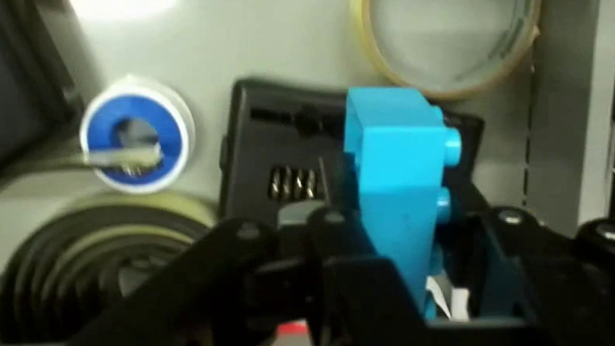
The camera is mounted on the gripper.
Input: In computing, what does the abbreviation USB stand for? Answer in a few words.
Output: Universal Serial Bus
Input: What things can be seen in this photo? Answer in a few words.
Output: Studded block, tape rolls, black case, coiled black item, gripper
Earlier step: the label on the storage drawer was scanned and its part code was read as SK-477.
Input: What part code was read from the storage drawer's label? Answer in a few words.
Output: SK-477
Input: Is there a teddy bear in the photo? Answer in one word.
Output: No
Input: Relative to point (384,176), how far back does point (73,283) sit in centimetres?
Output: 16.8cm
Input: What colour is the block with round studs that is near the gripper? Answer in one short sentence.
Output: The block is light blue.
